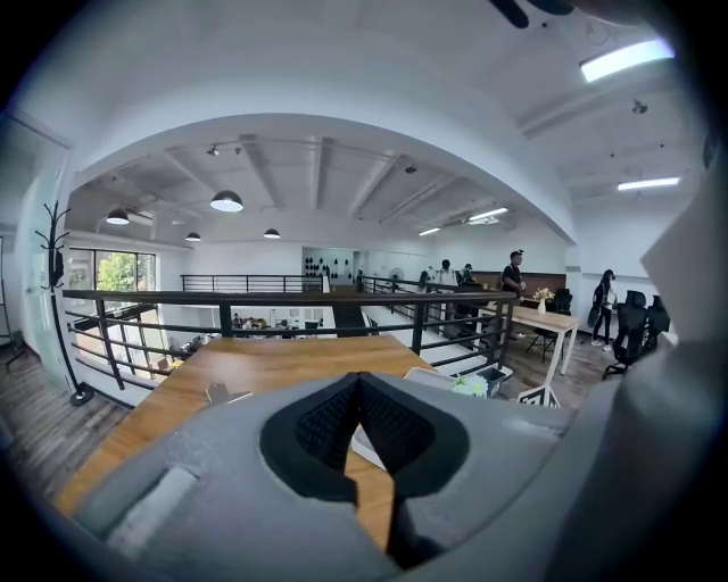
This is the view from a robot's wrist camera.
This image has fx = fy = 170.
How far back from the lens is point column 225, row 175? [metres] 3.413 metres
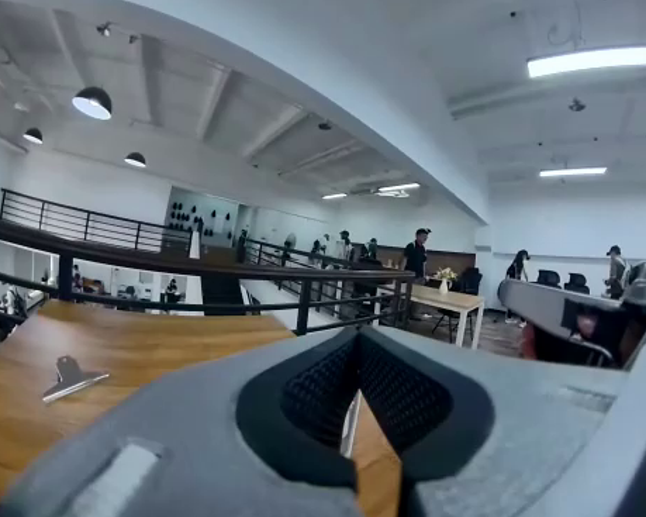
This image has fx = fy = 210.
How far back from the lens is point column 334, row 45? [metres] 1.212 metres
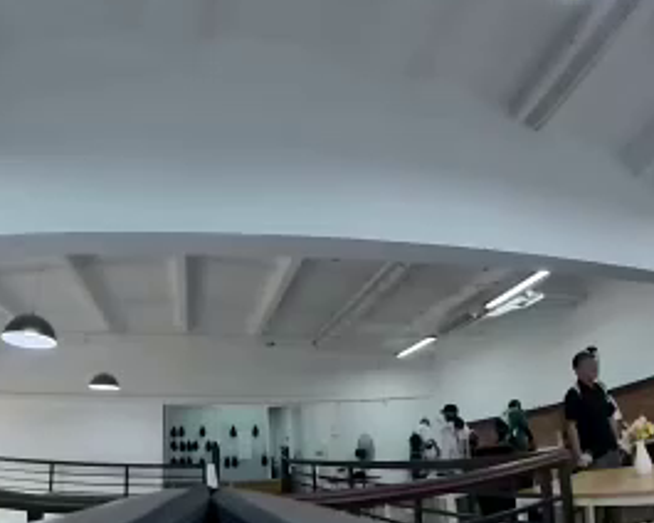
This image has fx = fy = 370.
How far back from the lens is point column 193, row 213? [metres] 1.826 metres
